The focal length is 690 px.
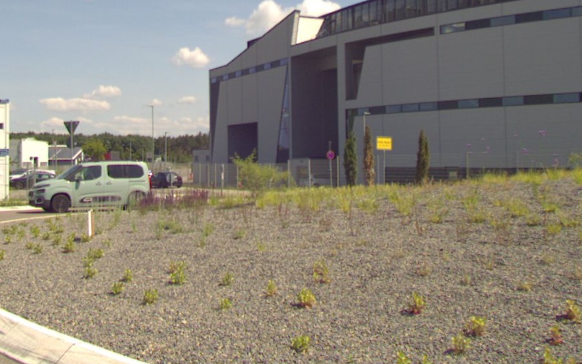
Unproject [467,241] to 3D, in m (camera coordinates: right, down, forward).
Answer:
(1.69, 0.55, 7.22)

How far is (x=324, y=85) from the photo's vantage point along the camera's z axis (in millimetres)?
75403

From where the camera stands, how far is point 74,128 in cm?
3324

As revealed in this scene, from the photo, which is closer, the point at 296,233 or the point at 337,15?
the point at 296,233

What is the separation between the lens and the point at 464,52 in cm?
5738

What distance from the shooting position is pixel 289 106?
2896 inches

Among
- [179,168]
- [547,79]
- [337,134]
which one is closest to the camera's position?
[547,79]

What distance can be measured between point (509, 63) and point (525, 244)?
5150cm

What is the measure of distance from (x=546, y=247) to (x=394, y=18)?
62881mm

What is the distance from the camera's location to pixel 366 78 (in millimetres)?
63795

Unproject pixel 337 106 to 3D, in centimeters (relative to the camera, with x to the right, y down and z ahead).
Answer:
(487, -809, 7628)

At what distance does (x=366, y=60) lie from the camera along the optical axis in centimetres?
6372

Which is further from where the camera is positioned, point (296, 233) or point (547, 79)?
point (547, 79)

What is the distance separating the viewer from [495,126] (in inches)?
2215

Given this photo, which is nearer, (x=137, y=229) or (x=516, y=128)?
(x=137, y=229)

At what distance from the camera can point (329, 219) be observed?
884 cm

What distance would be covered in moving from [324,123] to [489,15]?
23598 mm

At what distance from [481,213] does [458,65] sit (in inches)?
2030

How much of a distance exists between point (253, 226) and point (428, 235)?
2.27 metres

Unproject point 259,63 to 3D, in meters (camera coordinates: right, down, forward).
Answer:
(-3.64, -13.16, 78.51)

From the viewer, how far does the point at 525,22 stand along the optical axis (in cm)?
5483

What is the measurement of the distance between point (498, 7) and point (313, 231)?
51814 mm

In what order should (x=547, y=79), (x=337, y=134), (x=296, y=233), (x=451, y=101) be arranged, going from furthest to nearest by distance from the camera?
(x=337, y=134)
(x=451, y=101)
(x=547, y=79)
(x=296, y=233)
